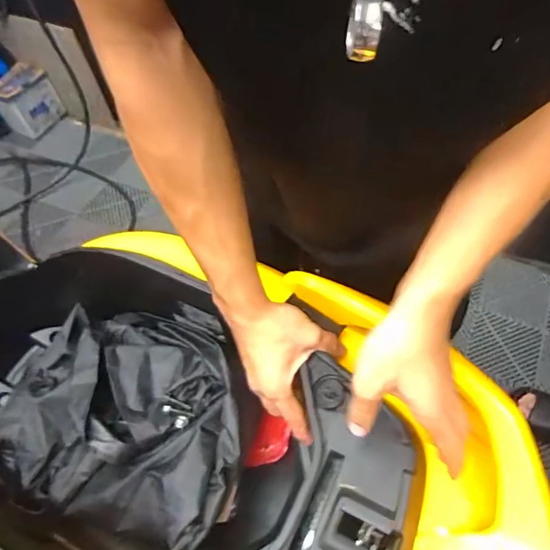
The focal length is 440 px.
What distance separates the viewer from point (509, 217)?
11.53 inches

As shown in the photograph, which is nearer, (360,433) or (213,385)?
(360,433)

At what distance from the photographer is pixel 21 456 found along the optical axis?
23.47 inches

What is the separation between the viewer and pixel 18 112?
1776 millimetres

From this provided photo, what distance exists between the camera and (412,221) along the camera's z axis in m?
0.441

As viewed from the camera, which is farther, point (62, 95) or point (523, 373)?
point (62, 95)

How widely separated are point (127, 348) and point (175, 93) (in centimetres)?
38.2

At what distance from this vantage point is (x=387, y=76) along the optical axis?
384mm

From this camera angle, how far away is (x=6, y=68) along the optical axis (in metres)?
1.748

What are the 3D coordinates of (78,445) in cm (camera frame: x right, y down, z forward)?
(-26.0, 22.8, 61.8)

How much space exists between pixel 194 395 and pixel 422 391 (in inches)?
13.70

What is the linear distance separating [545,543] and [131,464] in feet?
1.446

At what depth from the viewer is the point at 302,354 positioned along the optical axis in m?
0.454

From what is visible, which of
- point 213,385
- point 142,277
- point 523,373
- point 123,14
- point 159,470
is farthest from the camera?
point 523,373

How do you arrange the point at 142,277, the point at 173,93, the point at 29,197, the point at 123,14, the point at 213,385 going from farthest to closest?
1. the point at 29,197
2. the point at 142,277
3. the point at 213,385
4. the point at 173,93
5. the point at 123,14

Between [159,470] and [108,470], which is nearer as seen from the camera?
[159,470]

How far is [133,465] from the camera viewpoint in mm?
546

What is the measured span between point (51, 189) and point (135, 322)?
1.250 meters

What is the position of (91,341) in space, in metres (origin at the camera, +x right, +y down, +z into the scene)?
(-0.235, 0.086, 0.596)

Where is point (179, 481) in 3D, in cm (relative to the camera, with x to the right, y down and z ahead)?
(-10.4, 23.2, 50.9)

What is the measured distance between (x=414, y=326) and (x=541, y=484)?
0.659 ft

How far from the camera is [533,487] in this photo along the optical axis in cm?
37.3

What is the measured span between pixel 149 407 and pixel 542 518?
44.4 cm
